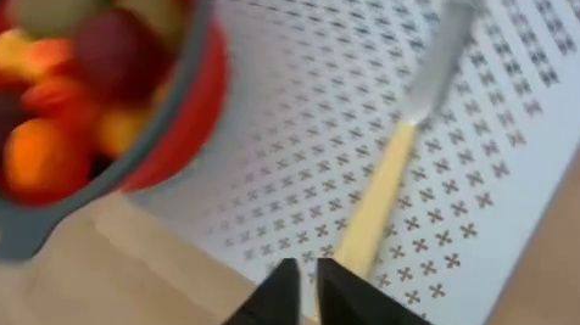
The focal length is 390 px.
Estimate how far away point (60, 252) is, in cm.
49.1
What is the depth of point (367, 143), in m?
0.21
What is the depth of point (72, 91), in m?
0.20
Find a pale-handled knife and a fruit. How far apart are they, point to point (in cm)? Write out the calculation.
Pale-handled knife: pixel (356, 251), depth ~ 18.9 cm
Fruit: pixel (121, 52), depth ~ 18.5 cm
Difference in the image plane ~ 14.6 cm
Depth difference = 18.9 - 18.5 = 0.4 cm
Straight-line distance = sqrt(difference in the image plane**2 + depth difference**2) = sqrt(14.6**2 + 0.4**2) = 14.6 cm
